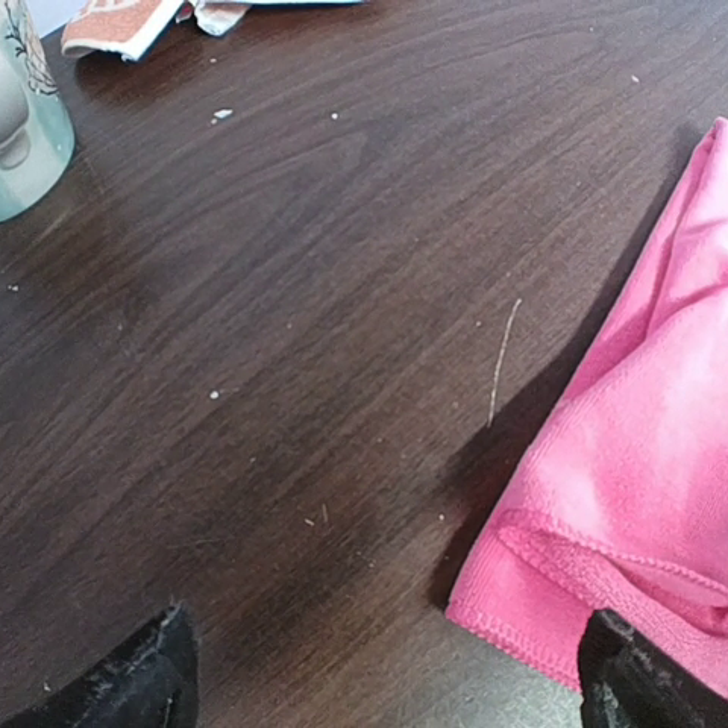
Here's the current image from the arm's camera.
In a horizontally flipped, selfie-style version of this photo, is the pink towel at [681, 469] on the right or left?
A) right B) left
B) left

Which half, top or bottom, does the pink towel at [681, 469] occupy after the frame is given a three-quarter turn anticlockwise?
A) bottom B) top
A) bottom

